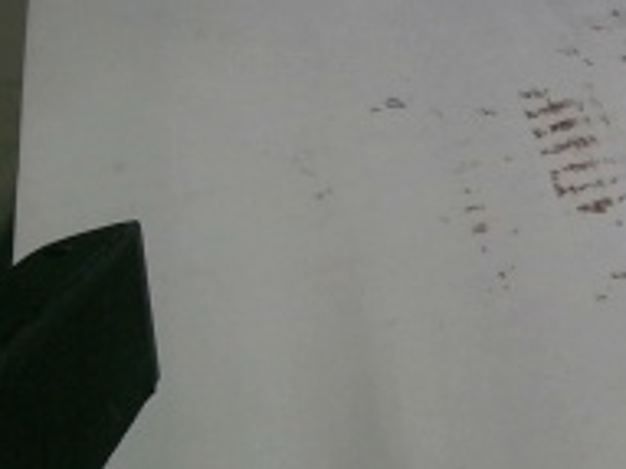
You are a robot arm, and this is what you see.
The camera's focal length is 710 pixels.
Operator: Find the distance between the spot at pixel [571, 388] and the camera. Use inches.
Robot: about 10.1 inches
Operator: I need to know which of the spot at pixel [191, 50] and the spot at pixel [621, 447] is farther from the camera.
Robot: the spot at pixel [191, 50]
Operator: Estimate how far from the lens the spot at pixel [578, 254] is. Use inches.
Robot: about 11.2 inches
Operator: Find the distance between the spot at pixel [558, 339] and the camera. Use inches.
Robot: about 10.5 inches
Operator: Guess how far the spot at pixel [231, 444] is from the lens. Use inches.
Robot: about 10.0 inches
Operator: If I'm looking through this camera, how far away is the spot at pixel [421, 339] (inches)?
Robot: about 10.6 inches
